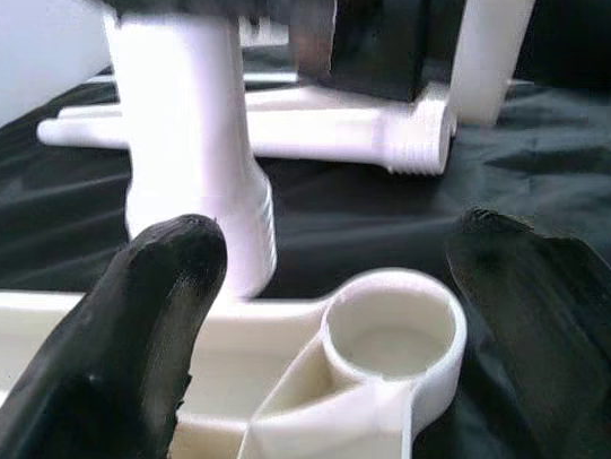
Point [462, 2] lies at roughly 6.7 cm from the camera.
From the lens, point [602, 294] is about 6.4 cm away.
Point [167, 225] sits 9.1 cm from the camera.
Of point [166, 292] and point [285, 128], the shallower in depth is point [166, 292].
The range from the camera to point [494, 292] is 8.6 cm.
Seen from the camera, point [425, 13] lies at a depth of 6.8 cm.
